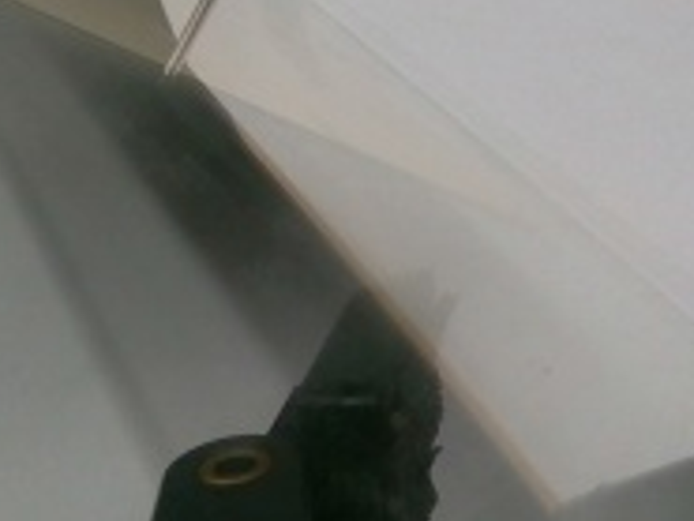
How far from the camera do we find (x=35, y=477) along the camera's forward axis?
0.183 meters

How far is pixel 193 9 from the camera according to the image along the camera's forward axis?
343 millimetres

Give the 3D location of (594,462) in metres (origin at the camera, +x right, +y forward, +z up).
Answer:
(0.055, 0.172, -0.045)

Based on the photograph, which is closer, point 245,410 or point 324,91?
point 245,410

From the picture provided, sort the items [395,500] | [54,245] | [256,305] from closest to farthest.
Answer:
[395,500]
[256,305]
[54,245]

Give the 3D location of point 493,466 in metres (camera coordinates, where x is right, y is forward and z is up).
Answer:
(0.032, 0.174, -0.045)

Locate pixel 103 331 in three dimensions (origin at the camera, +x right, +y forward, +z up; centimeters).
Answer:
(-5.9, 21.4, -1.8)

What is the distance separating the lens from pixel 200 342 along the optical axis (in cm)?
20.9

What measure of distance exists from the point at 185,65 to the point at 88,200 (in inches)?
3.08

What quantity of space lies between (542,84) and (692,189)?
0.074m

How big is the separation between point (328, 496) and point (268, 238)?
16.5cm

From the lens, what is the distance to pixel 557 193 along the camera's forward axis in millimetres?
245

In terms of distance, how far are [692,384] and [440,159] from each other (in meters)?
0.110

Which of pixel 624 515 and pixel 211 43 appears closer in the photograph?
pixel 624 515

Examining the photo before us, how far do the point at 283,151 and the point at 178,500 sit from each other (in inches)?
8.14

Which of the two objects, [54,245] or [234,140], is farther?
[234,140]

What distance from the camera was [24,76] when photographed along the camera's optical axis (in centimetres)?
30.9

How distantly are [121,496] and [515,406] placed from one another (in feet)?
0.286

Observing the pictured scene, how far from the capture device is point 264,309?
0.709 ft

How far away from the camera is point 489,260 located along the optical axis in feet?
0.736

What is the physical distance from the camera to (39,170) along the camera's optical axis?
0.267 metres

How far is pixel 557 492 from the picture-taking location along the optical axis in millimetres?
167

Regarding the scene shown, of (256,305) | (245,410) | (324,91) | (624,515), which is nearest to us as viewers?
(624,515)
